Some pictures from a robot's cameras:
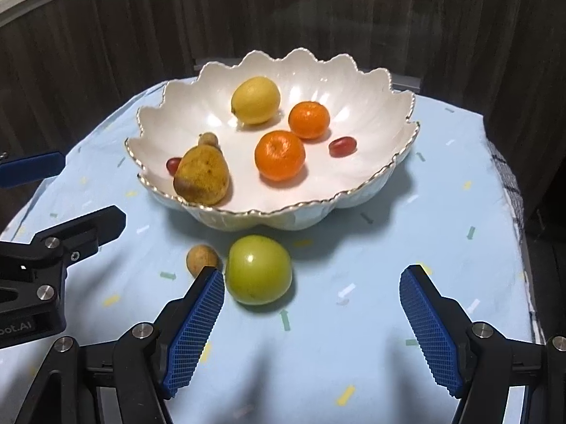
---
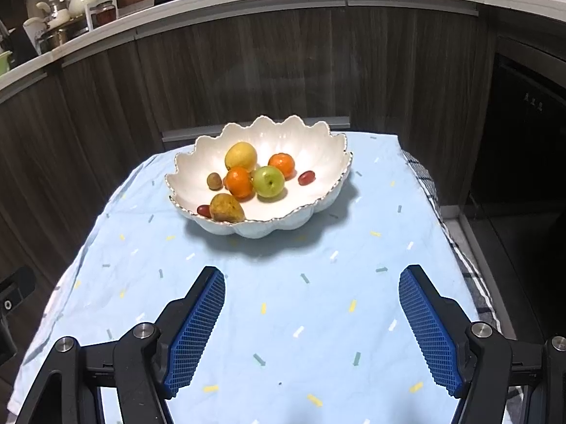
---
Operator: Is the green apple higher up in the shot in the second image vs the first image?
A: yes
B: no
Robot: A: yes
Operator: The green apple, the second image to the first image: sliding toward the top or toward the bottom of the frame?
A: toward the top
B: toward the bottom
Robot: B: toward the bottom
